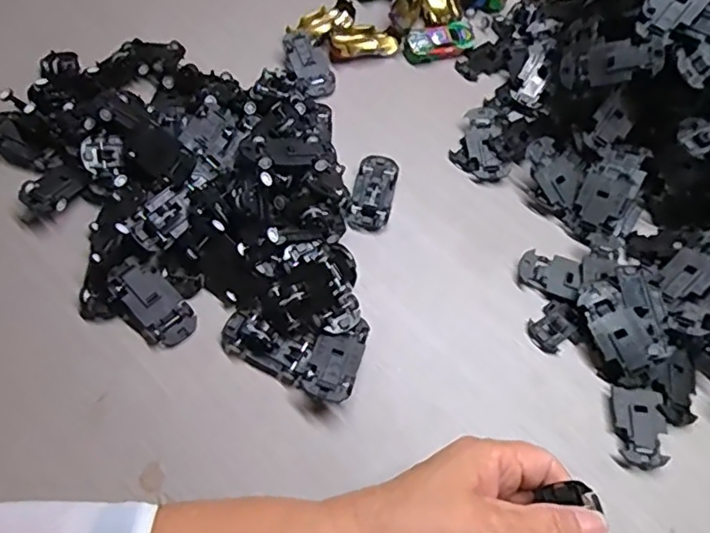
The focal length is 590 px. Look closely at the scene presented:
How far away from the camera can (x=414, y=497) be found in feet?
0.893

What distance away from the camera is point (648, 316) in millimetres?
392

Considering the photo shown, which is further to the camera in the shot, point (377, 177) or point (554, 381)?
point (377, 177)

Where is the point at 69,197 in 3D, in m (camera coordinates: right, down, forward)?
(-0.204, -0.049, 0.415)

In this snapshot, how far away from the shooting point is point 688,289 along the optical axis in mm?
394

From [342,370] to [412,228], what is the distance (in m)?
0.128

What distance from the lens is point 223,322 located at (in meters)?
0.385

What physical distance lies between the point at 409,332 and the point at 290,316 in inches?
3.30

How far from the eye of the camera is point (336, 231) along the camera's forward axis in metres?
0.404

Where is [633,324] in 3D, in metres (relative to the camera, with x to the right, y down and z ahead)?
(0.175, 0.036, 0.385)

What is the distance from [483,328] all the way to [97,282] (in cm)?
25.7

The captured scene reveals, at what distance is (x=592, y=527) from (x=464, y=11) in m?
0.449

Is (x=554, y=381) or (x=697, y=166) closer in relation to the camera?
(x=554, y=381)

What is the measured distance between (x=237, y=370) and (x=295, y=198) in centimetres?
11.9

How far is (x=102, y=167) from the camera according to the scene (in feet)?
1.365

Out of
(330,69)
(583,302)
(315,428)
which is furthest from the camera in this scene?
(330,69)

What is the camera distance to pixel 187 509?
27.7 cm

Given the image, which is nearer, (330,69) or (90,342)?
(90,342)

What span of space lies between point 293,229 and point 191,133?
0.112 m

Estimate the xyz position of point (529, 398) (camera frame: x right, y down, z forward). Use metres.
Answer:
(0.109, 0.082, 0.378)

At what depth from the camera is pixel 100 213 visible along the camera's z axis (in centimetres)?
41.2

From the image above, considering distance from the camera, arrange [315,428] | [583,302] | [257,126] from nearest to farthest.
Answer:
[315,428] → [583,302] → [257,126]

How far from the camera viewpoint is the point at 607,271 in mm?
412
